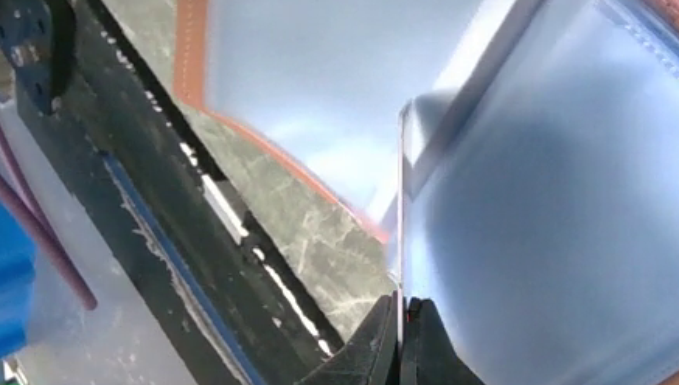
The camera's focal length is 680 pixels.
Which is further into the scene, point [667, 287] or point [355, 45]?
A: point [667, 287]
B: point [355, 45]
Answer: B
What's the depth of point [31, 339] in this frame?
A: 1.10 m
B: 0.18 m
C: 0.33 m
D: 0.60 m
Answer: D
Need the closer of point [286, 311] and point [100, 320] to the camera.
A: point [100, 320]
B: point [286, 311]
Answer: B
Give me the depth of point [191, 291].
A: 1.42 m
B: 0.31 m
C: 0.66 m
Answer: B
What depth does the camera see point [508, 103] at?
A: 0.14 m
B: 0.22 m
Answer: A
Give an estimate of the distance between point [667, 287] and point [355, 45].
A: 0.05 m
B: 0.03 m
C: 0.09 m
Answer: C
